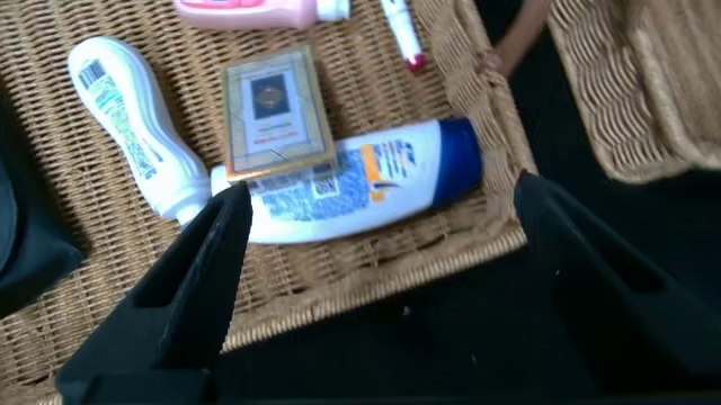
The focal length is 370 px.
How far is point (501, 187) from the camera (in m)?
0.218
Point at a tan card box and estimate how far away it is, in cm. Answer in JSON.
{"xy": [274, 118], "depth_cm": 21.7}
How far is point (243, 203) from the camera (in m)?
0.123
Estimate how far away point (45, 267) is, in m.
0.241
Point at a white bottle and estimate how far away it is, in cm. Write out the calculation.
Pixel: (128, 124)
Edge pixels: (117, 144), (168, 111)
Span in pixels = √((168 − 117)² + (144 − 111)²) = 61 px
Physical span ≈ 3.8 cm
Distance from the camera = focal length × physical span ÷ span in pixels = 370 × 3.8 ÷ 61 = 23.0 cm
